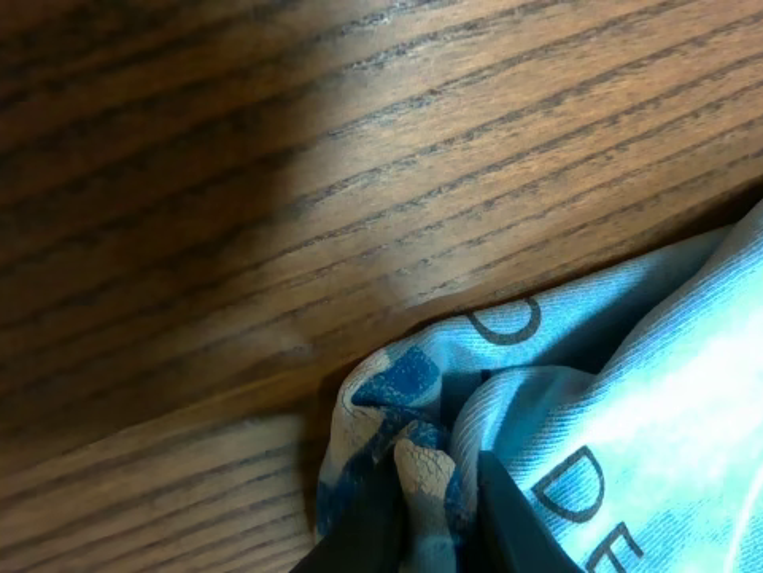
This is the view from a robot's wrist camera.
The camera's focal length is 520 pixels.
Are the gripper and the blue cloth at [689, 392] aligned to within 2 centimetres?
nope
